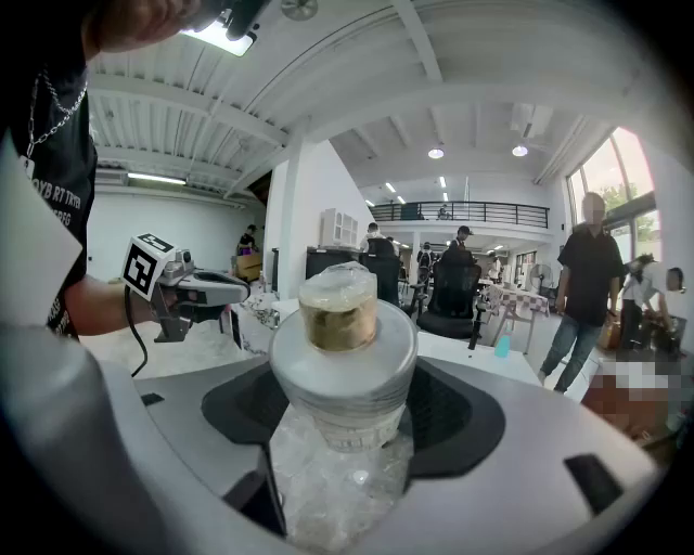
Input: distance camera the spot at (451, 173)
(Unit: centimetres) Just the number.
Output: 548.4
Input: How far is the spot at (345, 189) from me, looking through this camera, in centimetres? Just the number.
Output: 368.7
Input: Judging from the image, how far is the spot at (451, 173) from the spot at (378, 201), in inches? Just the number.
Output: 154.6
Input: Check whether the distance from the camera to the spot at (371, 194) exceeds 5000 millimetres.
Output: yes
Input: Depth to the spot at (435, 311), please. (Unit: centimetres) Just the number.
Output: 168.6
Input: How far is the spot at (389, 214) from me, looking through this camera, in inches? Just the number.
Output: 284.3
